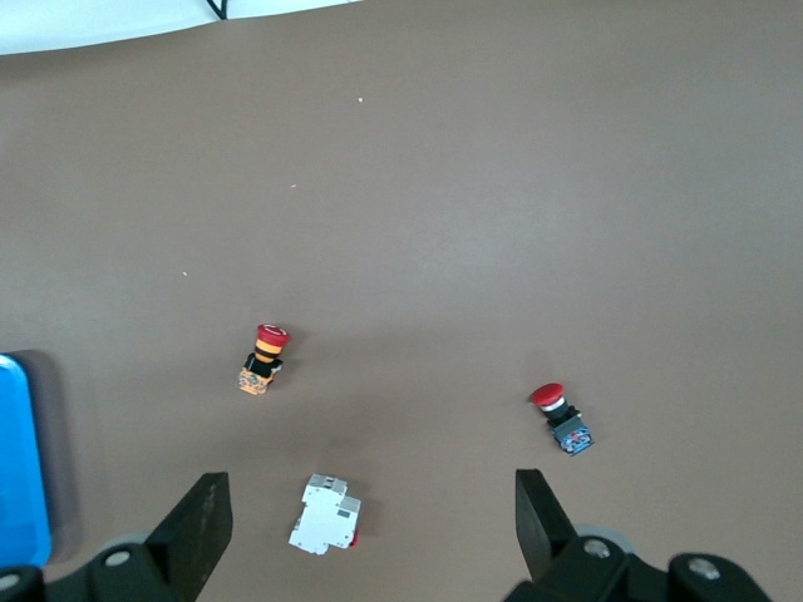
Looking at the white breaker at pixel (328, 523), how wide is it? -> About 6.1 centimetres.
